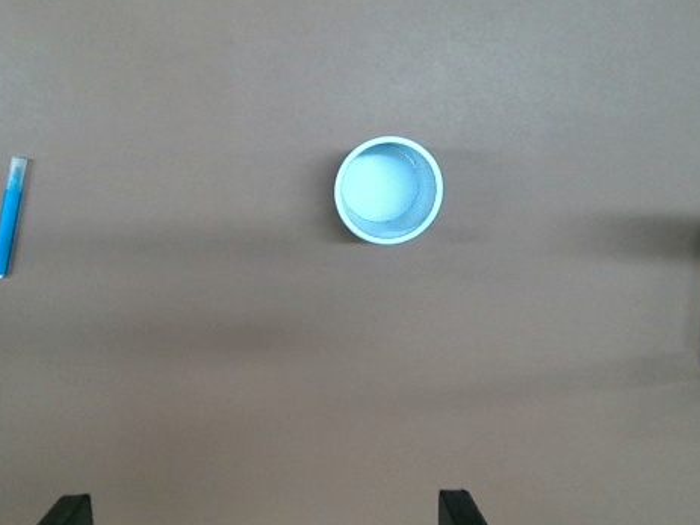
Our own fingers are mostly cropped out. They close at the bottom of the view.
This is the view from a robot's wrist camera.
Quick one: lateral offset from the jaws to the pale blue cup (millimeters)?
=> right: 97 mm
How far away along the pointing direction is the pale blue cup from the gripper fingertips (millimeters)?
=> 426 mm
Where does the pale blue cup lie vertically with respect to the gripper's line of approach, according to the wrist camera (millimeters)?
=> up: 105 mm
